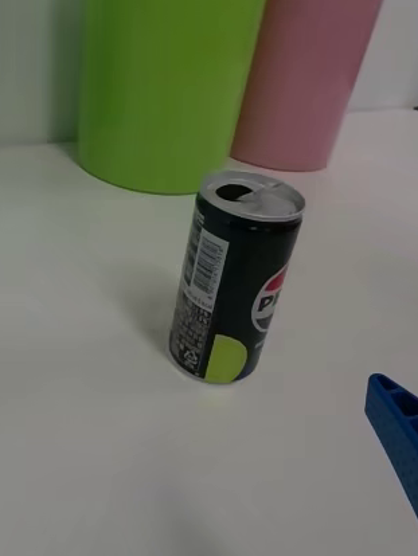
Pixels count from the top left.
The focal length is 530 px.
I want the one farther from the camera, the surface at (327,348) or the surface at (300,206).
The surface at (327,348).
Please estimate how far the surface at (300,206) lies from the surface at (327,348). [cm]
Around 11.6 cm.
Of the two, the surface at (145,282) and the surface at (406,195), which is closest to the camera?
The surface at (145,282).
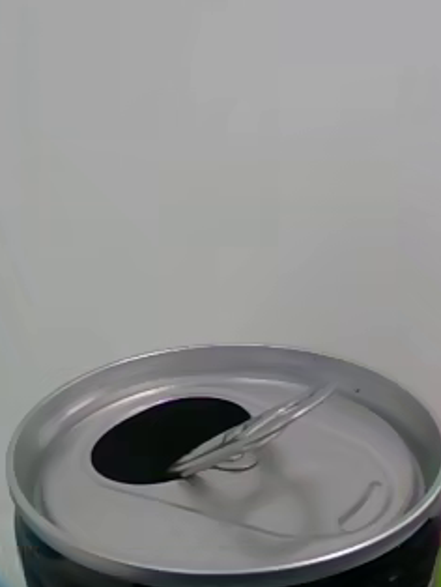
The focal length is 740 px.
I want the one farther from the camera, the surface at (346,96) or the surface at (126,71).
The surface at (346,96).
Please estimate how far the surface at (126,71) lies from the surface at (187,275). [cm]
Around 9.3 cm.
Of the two, the surface at (187,275) and the surface at (432,214), which is closest to the camera?
The surface at (187,275).
